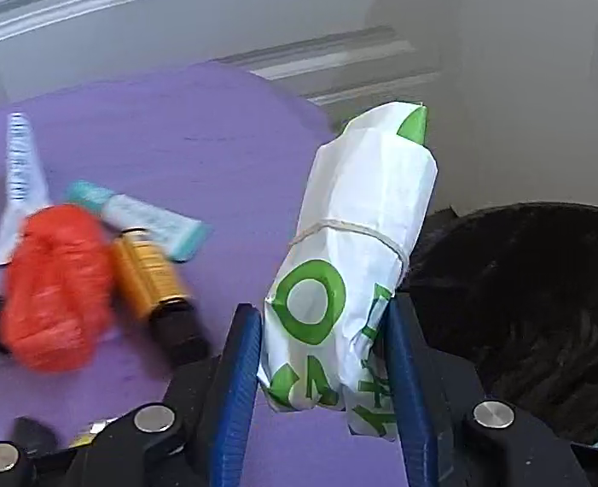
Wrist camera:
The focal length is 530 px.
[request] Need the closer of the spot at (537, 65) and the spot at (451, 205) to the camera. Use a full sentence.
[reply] Of the spot at (537, 65) and the spot at (451, 205), the one in front from the camera's view is the spot at (537, 65).
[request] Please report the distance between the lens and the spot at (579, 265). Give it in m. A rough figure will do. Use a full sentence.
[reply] The camera is separated from the spot at (579, 265) by 0.35 metres.
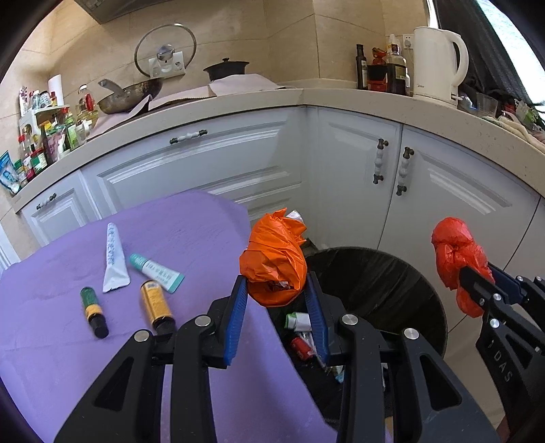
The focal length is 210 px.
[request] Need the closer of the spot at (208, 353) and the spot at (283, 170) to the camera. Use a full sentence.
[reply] Of the spot at (208, 353) and the spot at (283, 170), the one in front from the camera's view is the spot at (208, 353).
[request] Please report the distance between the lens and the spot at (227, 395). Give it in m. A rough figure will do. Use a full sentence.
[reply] The camera is separated from the spot at (227, 395) by 0.11 metres.
